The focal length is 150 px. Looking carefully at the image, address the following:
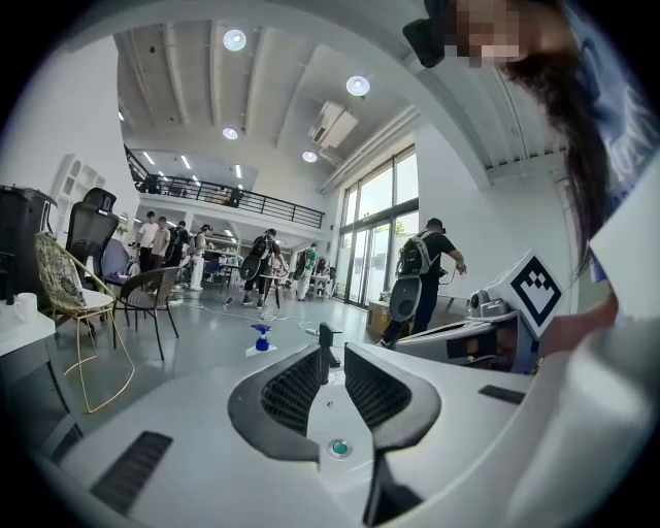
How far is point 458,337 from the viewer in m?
0.126

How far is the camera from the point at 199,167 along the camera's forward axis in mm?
4637

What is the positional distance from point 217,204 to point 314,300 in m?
4.826

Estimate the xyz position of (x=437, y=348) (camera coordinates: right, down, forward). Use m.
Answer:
(0.111, 0.086, 0.135)

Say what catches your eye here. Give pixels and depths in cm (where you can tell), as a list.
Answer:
- faucet (326, 351): 37.3 cm
- drain (339, 448)

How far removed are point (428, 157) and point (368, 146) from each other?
6.792 ft

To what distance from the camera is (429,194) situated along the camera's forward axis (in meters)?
2.498

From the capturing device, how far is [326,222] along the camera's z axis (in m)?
6.290

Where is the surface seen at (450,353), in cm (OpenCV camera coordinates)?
(12.1, 9.0, 12.6)

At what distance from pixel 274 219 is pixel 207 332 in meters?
4.973

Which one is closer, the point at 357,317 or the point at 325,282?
the point at 357,317

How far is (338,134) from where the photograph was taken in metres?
3.905

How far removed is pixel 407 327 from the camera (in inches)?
85.08

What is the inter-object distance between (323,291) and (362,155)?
4.471 m

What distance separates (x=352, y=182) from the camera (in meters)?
5.313

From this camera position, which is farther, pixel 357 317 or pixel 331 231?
pixel 331 231

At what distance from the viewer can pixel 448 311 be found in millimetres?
1843

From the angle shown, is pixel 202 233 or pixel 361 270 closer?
pixel 202 233
